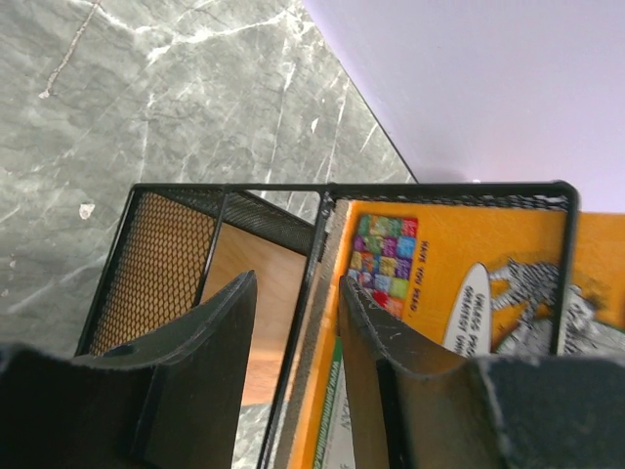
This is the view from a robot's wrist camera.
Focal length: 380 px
Looking at this photo, would you say point (96, 256) is nearer to the camera than point (285, 143)?
Yep.
What is the distance between point (285, 143) and point (56, 144), measured point to point in m? Answer in a sentence.
distance from point (285, 143) to point (56, 144) is roughly 0.207 m
Point (56, 144) is it farther from camera than point (288, 109)?
Nope.
Need the closer of point (461, 82) and point (271, 179) to the camera. Answer in a sentence.
Comparing how far point (461, 82) and point (271, 179) are from the camera, the nearer is point (271, 179).
Estimate the camera's range to point (70, 321). Give it in m. Answer in a sentence.
Looking through the camera, point (70, 321) is about 0.233 m away.
Please determine how far apart point (271, 179) and point (461, 82) are. Give it in m. Answer in a sentence.
The vector from point (271, 179) to point (461, 82) has a length of 0.256 m.
What is the distance between point (96, 256) and point (288, 109), measured point to point in m? Answer in a sentence.
As the crow flies, point (96, 256) to point (288, 109) is 0.225 m.
